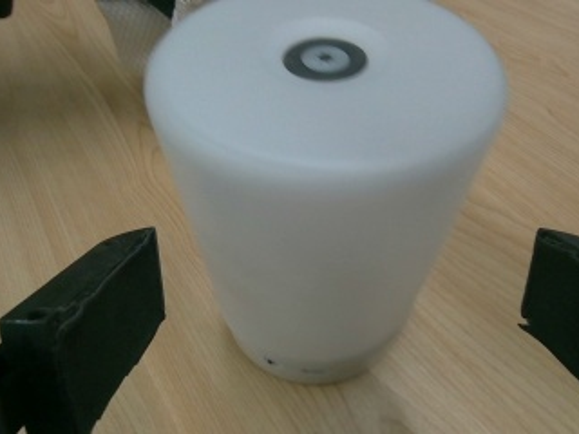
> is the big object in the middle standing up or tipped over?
it's standing up on its narrower end.
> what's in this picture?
a white, rounded object that tapers toward the bottom, with a grey ring on top, sits on a light wood surface between two dark gripper fingers.
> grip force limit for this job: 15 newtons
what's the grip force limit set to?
15 newtons
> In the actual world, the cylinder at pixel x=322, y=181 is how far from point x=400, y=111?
2.6 cm
